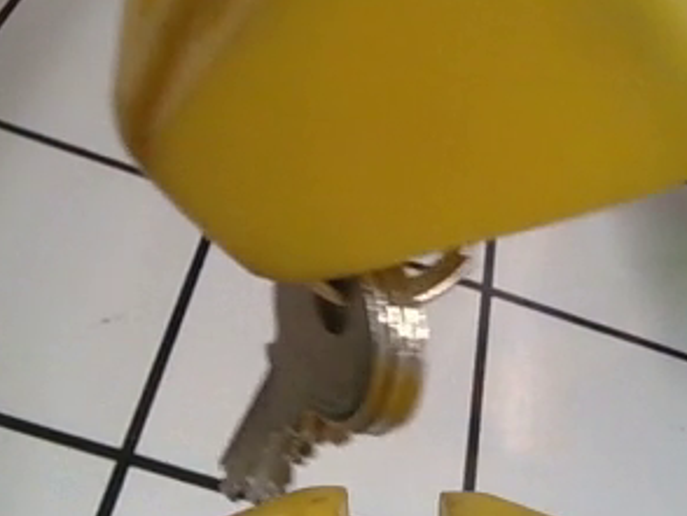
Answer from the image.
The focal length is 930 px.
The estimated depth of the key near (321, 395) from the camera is 7.6 cm.
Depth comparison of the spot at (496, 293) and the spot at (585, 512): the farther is the spot at (496, 293).
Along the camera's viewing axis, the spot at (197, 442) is 26.8 cm out.
